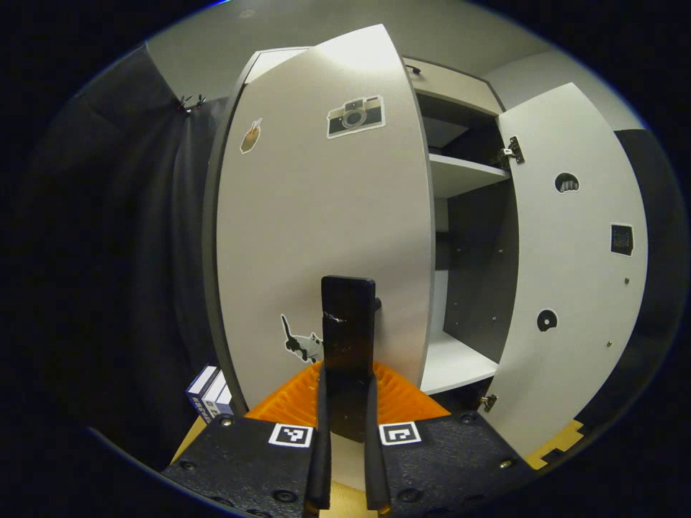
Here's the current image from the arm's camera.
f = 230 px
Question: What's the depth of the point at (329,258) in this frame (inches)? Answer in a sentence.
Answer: From the viewpoint of this photo, the point at (329,258) is 6.9in away.

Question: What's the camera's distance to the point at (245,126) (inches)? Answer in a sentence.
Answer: Along the camera's viewing axis, the point at (245,126) is 9.1in out.

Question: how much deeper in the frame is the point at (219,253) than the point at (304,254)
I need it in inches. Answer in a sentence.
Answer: Along the viewing axis, the point at (219,253) lies beyond the point at (304,254) by 2.5in.

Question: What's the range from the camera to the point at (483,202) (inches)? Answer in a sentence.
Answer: In this image, the depth of the point at (483,202) is roughly 17.3in.

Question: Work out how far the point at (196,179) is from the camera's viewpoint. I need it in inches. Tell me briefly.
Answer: The depth of the point at (196,179) is 25.2in.

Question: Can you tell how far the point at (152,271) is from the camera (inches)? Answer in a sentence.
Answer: The estimated depth of the point at (152,271) from the camera is 20.8in.

